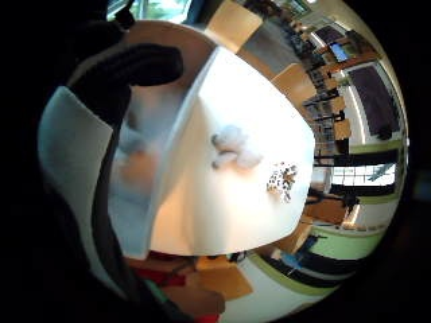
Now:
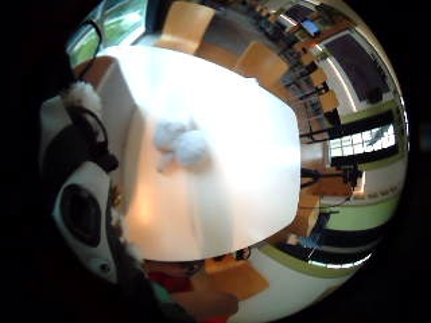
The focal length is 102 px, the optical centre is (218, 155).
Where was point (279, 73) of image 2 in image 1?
[308, 96]
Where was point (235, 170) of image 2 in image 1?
[267, 178]
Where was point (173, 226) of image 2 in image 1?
[210, 220]
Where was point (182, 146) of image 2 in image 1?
[248, 150]
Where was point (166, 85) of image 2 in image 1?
[227, 88]
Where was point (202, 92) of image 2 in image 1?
[255, 104]
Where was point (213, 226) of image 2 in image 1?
[241, 223]
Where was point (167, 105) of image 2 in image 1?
[228, 108]
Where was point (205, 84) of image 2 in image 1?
[257, 97]
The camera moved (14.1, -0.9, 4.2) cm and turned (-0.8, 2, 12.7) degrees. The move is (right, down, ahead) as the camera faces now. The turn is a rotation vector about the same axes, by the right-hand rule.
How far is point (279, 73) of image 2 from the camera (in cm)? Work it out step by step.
Match in image 1: (308, 96)
Lens distortion: too large to triangulate
Depth by eye ≈ 61.2 cm
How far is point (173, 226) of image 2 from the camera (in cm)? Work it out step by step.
Match in image 1: (210, 220)
Lens distortion: too large to triangulate
Depth by eye ≈ 23.9 cm
